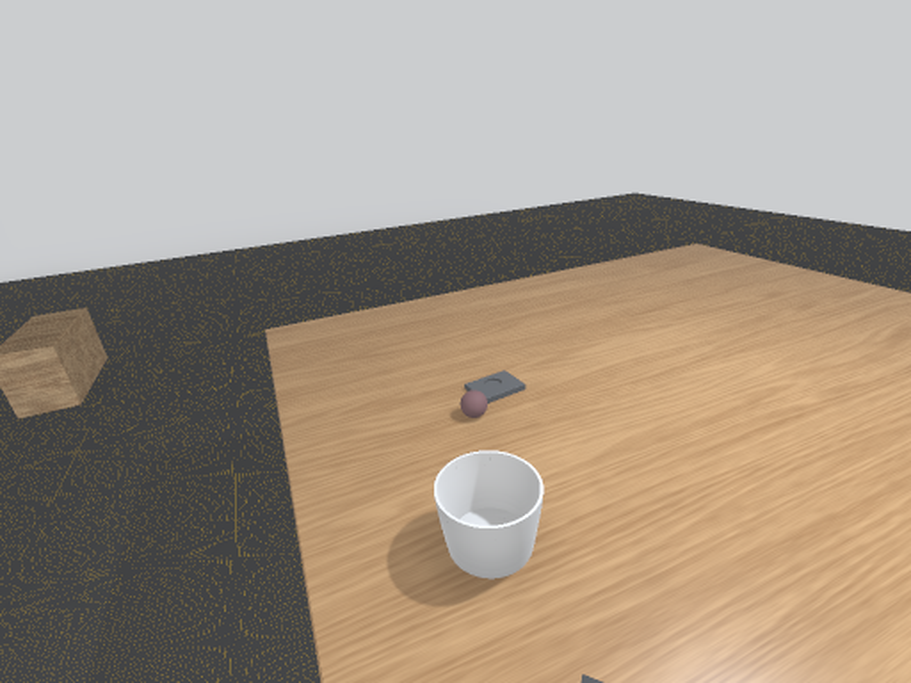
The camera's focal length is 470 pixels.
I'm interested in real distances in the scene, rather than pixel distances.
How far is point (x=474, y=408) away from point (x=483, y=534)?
0.261 m.
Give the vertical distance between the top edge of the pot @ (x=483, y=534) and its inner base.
0.070 m.
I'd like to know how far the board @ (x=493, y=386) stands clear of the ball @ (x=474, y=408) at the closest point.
0.012 m.
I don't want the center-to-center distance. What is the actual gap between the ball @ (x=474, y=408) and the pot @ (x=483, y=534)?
0.158 m.
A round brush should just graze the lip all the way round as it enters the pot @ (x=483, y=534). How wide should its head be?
0.098 m.
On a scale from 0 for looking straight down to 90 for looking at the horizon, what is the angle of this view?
65 deg.
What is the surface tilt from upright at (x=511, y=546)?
7 deg.
